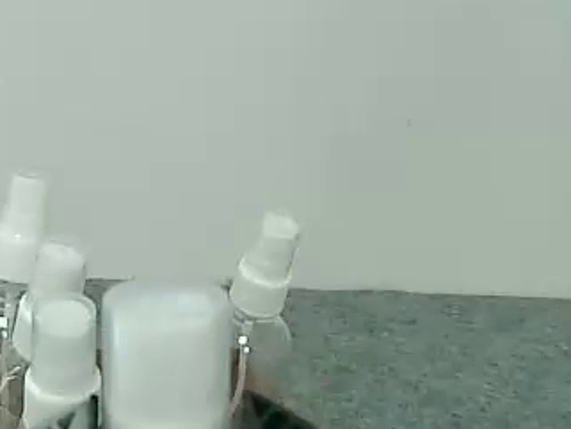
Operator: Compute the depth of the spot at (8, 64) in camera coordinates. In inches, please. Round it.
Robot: 18
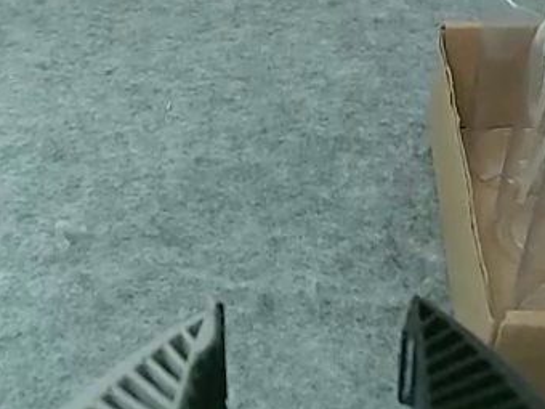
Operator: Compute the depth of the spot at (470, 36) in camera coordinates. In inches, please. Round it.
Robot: 12
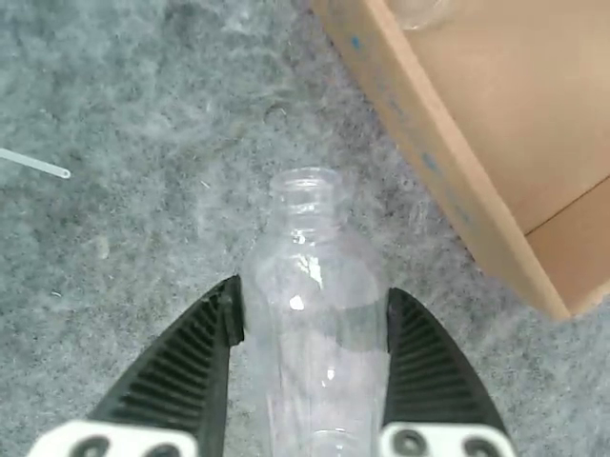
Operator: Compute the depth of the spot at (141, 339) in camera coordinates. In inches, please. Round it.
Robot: 7
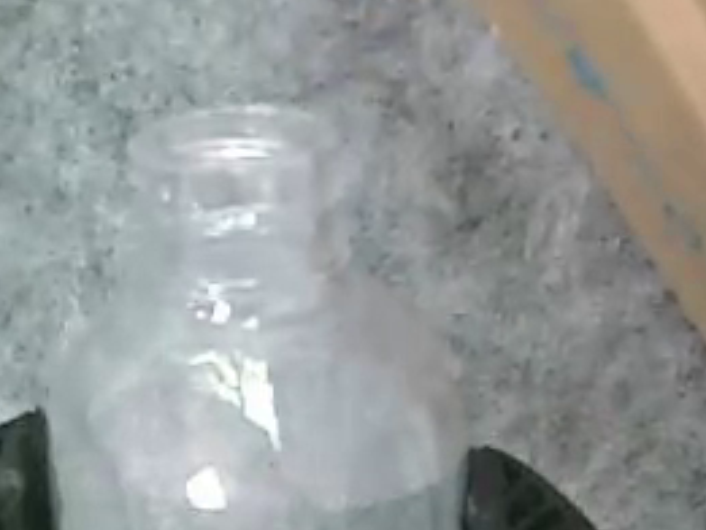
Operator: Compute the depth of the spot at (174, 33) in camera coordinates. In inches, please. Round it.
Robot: 7
